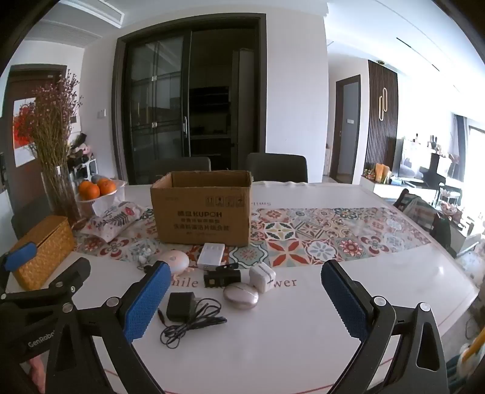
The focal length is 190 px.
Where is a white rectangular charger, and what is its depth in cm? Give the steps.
Position in the image: (211, 256)
Endpoints: (199, 254), (222, 258)
Size in the image = √((222 − 199)² + (258 − 254)²) = 23 px
Actual size ≈ 5.1 cm
Distance from the camera = focal length × actual size / size in the image = 190 × 5.1 / 23 = 42.1 cm
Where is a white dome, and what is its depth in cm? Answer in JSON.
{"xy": [175, 262], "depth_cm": 34.8}
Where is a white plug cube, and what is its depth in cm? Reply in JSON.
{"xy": [262, 276], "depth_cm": 30.5}
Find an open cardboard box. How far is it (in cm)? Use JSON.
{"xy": [202, 216], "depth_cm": 40.6}
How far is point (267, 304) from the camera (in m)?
0.30
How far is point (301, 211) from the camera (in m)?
0.63
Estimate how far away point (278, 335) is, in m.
0.24
